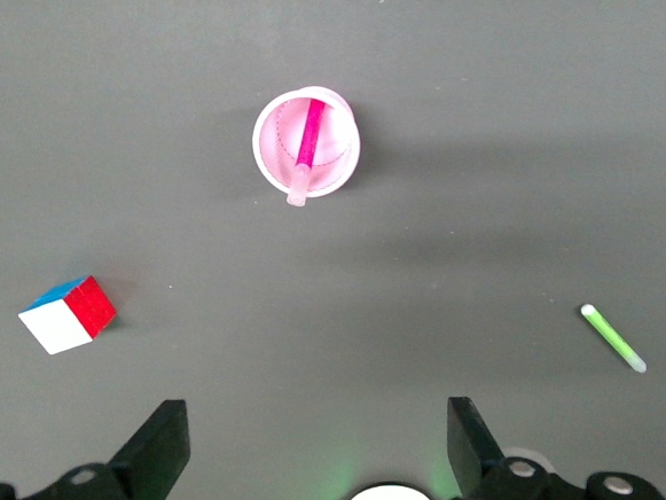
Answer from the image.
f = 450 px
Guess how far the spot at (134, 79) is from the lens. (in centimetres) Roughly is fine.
46 cm
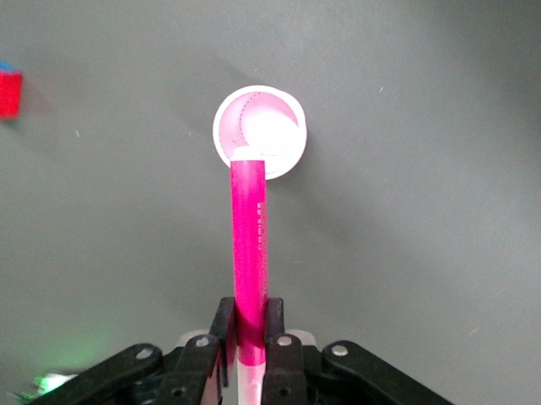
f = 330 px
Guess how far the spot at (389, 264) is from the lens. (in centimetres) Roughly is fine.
45 cm
